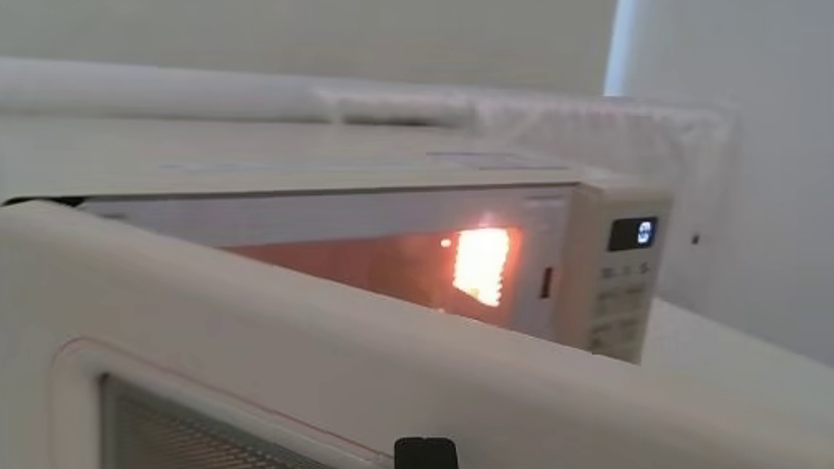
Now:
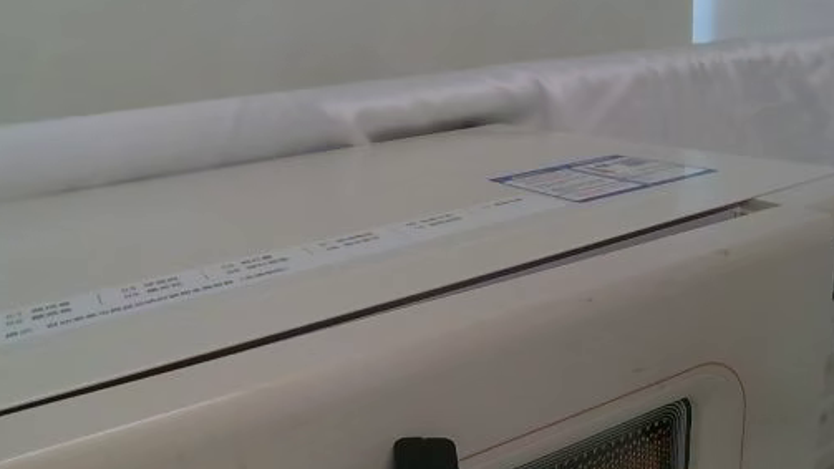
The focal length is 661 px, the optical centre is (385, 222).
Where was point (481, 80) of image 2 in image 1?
[431, 93]
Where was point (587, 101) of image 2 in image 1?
[507, 124]
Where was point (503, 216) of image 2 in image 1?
[431, 168]
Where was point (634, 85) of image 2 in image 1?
[544, 118]
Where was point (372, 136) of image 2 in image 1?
[346, 119]
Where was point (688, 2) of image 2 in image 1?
[604, 64]
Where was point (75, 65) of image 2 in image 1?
[129, 28]
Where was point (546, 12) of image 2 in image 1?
[489, 52]
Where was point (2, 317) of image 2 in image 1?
[144, 165]
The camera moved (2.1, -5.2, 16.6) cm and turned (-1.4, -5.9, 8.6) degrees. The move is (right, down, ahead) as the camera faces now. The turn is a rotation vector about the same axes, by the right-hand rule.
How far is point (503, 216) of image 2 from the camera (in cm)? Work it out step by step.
Same point in image 1: (431, 168)
Lens distortion: small
Without the rotation = (431, 168) rotated by (1.4, 5.9, -8.6) degrees = (490, 139)
Shift in y = 139 - 216 = -77 px
Pixels from centre = 139 - 222 = -83 px
Depth = (focal length * move down - pixels from centre * move ahead) / shift = (661 * (-5.2) - (-83) * 16.6) / (-77) = (-3437.2 - (-1377.8)) / (-77) = -2059.4 / (-77) = 26.7 cm
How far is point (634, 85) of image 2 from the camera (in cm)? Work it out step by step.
Same point in image 1: (544, 118)
Lens distortion: small
Without the rotation = (544, 118) rotated by (1.4, 5.9, -8.6) degrees = (599, 69)
Shift in x = 599 - 634 = -35 px
Pixels from centre = 599 - 385 = 214 px
Depth = (focal length * move right - pixels from centre * move ahead) / shift = (661 * 2.1 - 214 * 16.6) / (-35) = (1388.1 - 3552.4) / (-35) = -2164.3 / (-35) = 61.8 cm
